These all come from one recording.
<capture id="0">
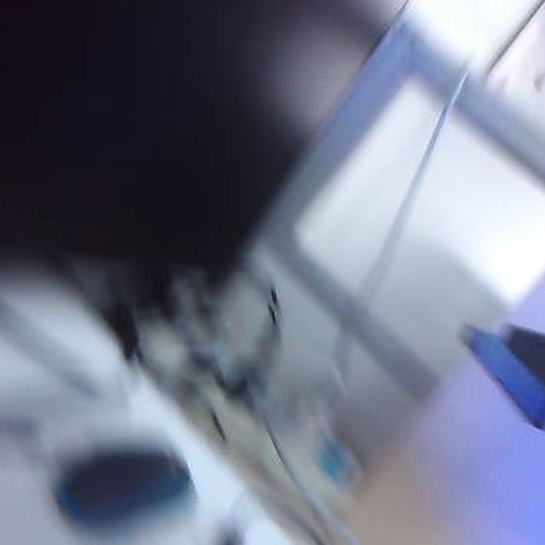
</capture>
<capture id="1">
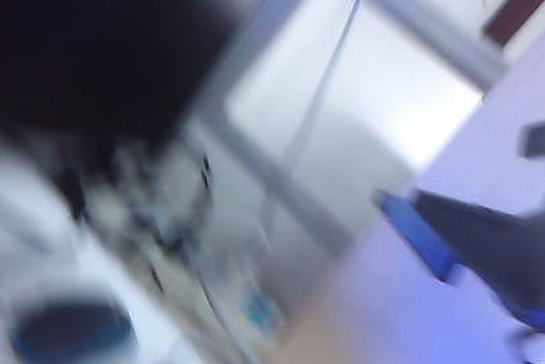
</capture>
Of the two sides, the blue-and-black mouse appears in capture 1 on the left.
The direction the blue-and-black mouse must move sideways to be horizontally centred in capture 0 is right.
